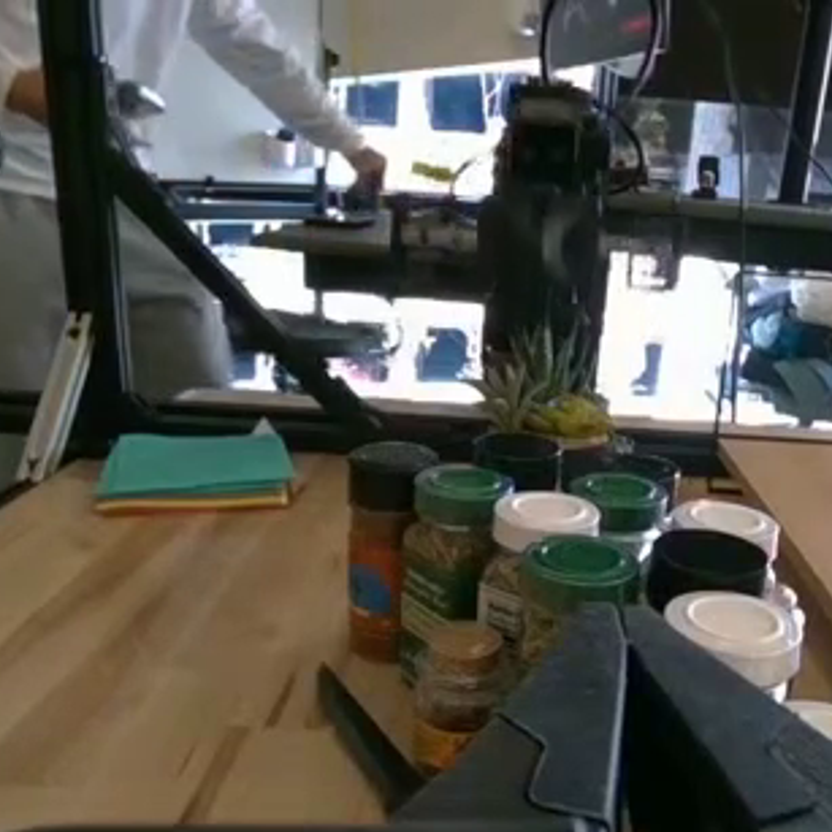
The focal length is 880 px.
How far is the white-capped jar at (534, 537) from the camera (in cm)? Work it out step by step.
Real size ≈ 6.3 cm
Edges: (479, 619), (564, 493)
Size in the image = sqrt((564 - 479)^2 + (619 - 493)^2) = 152 px
Distance = focal length * real size / size in the image = 880 * 6.3 / 152 = 36.5 cm
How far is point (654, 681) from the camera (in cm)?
8.3
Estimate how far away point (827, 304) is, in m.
2.889
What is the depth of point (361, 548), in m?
0.431
